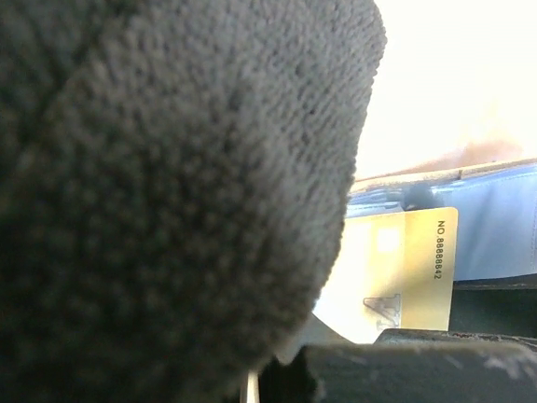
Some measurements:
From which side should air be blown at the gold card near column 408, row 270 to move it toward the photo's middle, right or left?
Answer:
right
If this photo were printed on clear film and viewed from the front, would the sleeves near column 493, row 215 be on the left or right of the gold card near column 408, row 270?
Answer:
right
